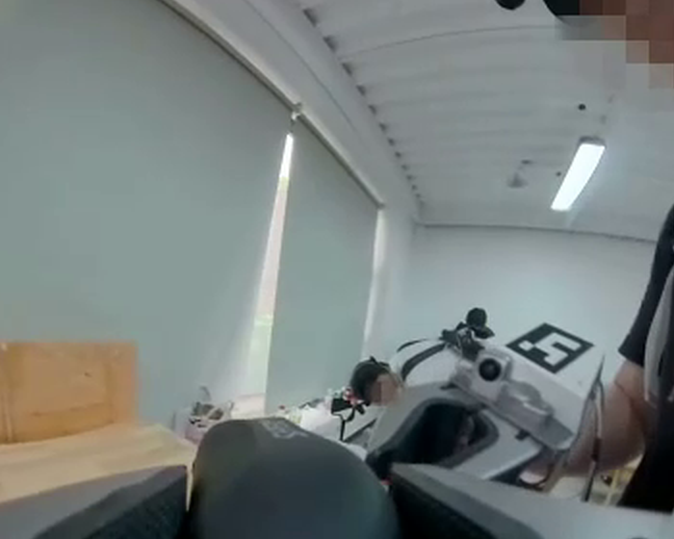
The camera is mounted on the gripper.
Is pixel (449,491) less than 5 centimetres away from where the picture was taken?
No.
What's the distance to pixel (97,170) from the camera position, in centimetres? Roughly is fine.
84 centimetres.
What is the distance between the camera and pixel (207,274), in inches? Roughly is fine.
52 inches.
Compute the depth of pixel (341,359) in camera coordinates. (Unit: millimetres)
2661 millimetres.
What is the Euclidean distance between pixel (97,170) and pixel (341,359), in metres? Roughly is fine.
2.39 metres.
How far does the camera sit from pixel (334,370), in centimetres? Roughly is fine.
254 centimetres.
